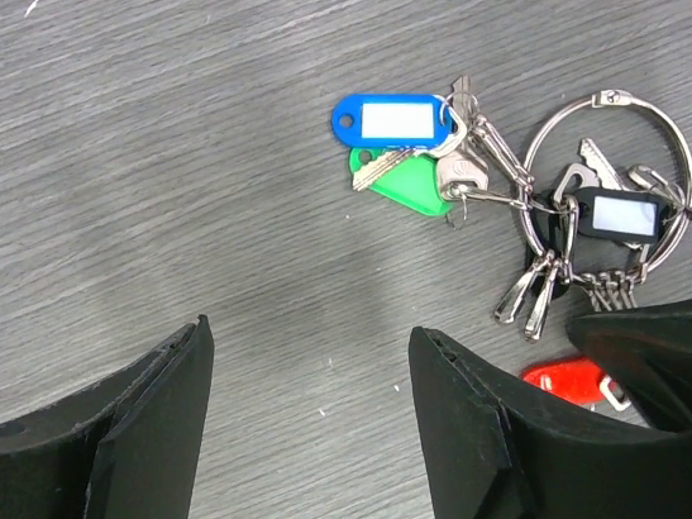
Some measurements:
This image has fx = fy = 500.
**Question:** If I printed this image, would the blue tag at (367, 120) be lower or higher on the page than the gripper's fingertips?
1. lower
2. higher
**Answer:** 2

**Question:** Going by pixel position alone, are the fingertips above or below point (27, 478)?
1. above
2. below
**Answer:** 1

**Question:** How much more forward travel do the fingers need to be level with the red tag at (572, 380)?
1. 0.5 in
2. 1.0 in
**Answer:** 2

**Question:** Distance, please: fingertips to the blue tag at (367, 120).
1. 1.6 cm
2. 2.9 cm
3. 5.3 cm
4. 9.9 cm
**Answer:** 4

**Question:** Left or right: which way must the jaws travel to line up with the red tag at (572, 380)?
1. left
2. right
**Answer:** 2

